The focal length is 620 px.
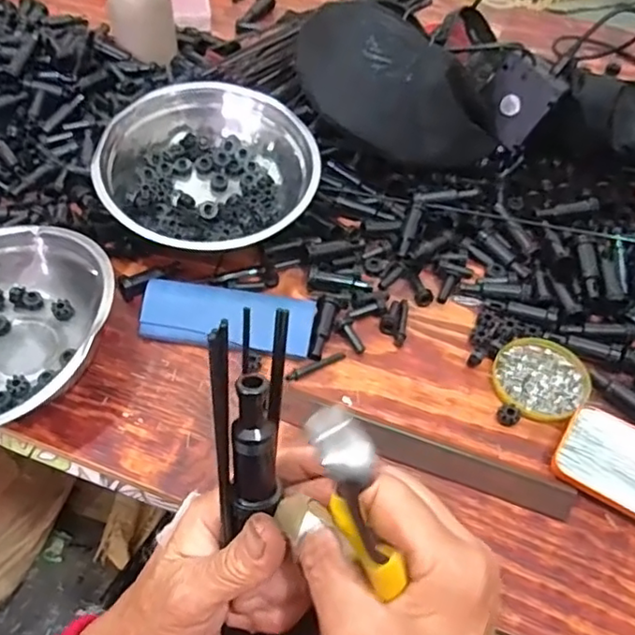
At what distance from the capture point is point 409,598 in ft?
0.755

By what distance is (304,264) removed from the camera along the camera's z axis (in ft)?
2.133

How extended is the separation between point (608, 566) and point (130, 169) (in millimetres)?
591

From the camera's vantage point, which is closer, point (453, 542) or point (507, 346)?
point (453, 542)

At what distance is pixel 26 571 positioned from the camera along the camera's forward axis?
111.7 cm

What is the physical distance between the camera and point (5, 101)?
0.732 m

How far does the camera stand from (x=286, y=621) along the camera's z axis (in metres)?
0.276

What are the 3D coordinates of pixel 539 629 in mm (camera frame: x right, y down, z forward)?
(163, 236, 455)

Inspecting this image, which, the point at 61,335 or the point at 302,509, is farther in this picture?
the point at 61,335

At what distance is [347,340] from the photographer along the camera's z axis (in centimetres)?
60.1

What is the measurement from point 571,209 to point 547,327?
15.7 centimetres

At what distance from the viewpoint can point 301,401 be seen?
1.832ft

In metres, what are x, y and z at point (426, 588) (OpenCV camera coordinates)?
(0.041, 0.105, 0.229)

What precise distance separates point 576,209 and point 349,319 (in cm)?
28.5

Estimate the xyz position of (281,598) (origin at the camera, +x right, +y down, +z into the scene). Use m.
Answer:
(-0.017, 0.132, 0.273)

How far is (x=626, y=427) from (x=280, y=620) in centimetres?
39.0

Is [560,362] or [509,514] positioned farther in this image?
[560,362]

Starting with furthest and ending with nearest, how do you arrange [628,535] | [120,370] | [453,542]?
[120,370] → [628,535] → [453,542]

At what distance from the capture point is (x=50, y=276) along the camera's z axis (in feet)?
1.940

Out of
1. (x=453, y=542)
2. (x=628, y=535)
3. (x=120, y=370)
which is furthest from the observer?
(x=120, y=370)

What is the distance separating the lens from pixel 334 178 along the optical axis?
73.0 centimetres

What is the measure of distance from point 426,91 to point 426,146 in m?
0.054

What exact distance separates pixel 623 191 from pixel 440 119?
0.252 m
